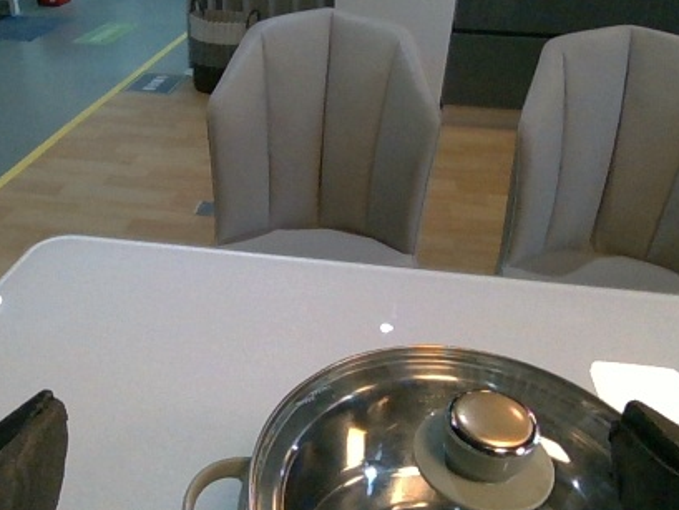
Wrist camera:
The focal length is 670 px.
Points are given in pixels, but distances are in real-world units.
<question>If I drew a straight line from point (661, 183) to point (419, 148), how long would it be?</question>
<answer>0.50 m</answer>
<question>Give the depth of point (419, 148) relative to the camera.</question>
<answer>1.37 m</answer>
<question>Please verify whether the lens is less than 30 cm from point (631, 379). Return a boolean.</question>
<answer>false</answer>
